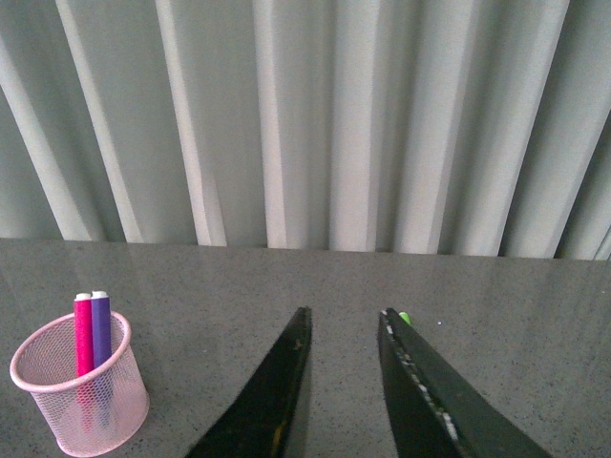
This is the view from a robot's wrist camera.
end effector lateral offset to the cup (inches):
left 7.2
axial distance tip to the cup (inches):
4.6
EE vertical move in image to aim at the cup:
down
